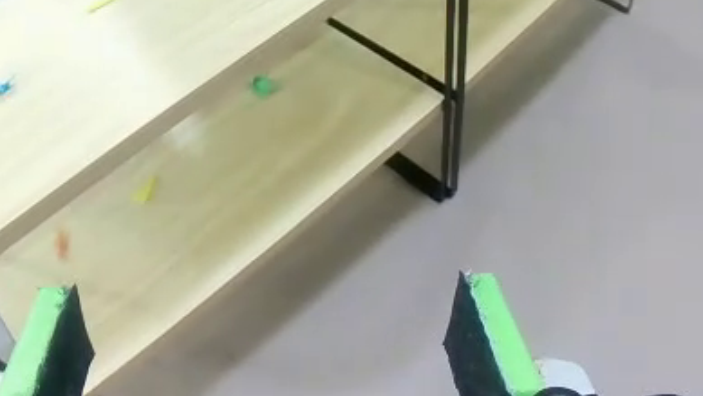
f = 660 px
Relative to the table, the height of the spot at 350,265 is 0.000 m.
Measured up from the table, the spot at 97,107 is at 0.341 m.
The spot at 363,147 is 0.160 m above the table.
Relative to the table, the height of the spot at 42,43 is 0.342 m.
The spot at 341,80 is 0.161 m above the table.
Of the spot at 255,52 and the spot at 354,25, the spot at 354,25 is lower.
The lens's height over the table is 0.579 m.
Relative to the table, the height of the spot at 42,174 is 0.341 m.
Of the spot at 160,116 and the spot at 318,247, the spot at 160,116 is higher.
